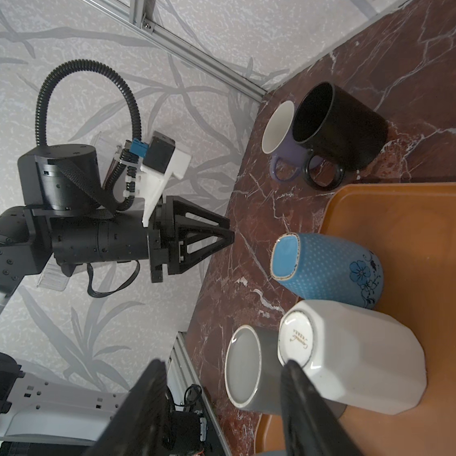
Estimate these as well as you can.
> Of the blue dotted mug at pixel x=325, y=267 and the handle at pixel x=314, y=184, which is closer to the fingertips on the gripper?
The blue dotted mug
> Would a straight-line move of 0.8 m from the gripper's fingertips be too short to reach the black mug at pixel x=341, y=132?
No
